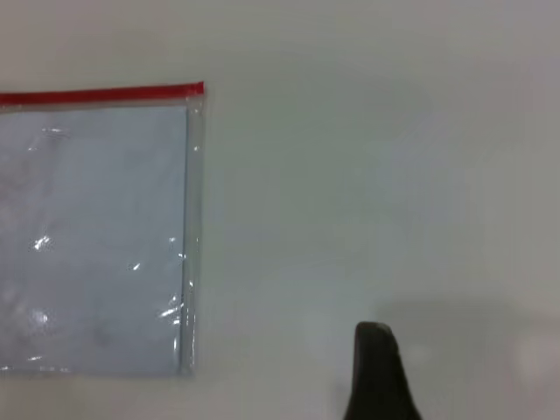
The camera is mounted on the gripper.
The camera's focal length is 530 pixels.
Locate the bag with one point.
(96, 236)
